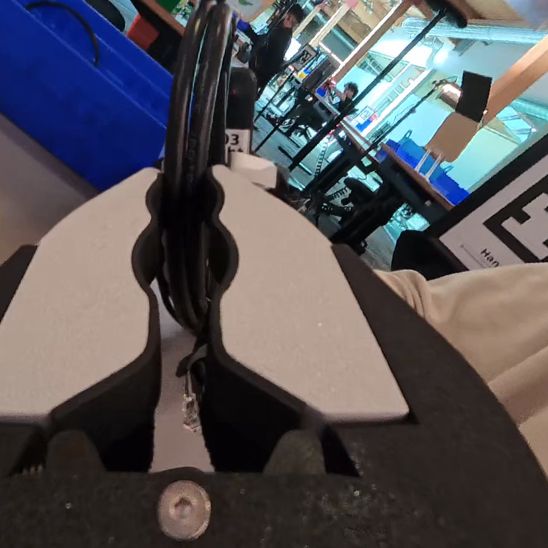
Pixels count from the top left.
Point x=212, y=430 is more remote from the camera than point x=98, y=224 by 0.20 meters.
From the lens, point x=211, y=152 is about 0.14 meters away.
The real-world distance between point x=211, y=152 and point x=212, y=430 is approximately 0.21 meters.
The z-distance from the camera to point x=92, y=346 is 0.07 meters.
